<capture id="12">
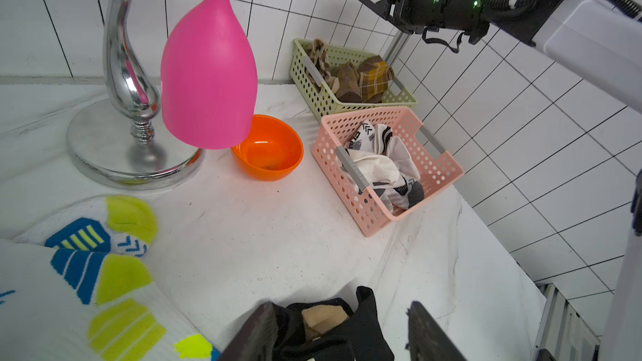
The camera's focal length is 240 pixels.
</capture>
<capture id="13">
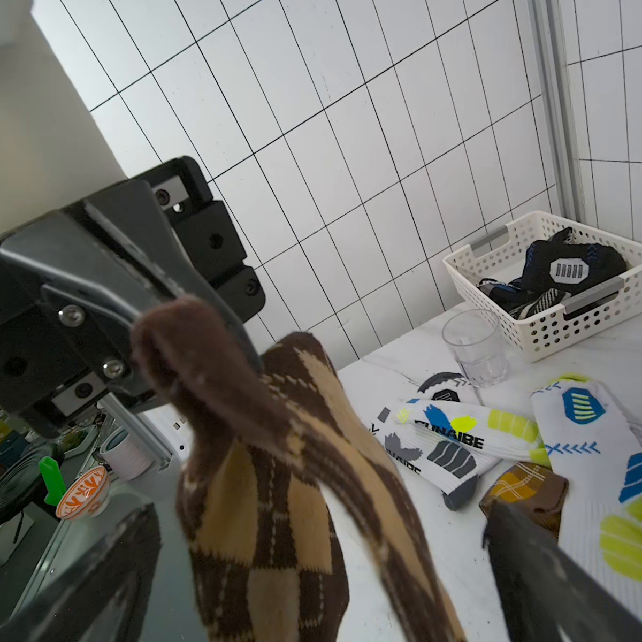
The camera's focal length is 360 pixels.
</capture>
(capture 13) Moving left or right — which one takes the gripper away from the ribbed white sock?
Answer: left
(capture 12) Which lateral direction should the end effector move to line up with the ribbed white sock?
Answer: left
